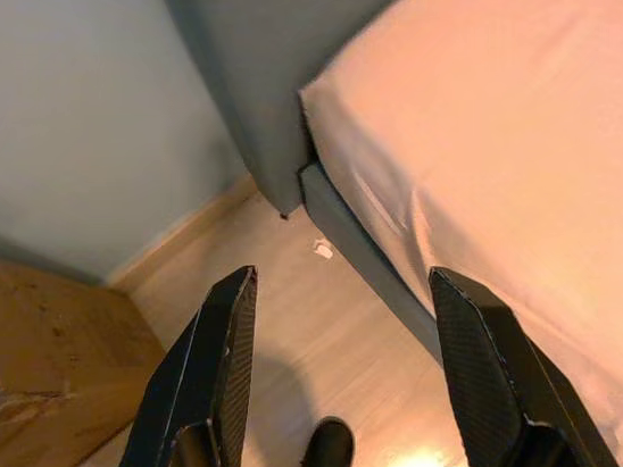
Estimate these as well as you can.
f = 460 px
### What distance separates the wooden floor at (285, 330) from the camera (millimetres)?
Maybe 738 millimetres.

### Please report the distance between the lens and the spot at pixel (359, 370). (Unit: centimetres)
I'd estimate 71.0 centimetres.

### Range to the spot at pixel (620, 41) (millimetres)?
Looks like 396 millimetres.

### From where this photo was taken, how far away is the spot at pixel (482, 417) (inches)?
3.3 inches from the camera.

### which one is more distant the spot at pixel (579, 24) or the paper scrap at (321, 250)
The farther one is the paper scrap at (321, 250).

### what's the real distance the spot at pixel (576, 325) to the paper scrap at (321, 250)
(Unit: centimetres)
~49.3 centimetres

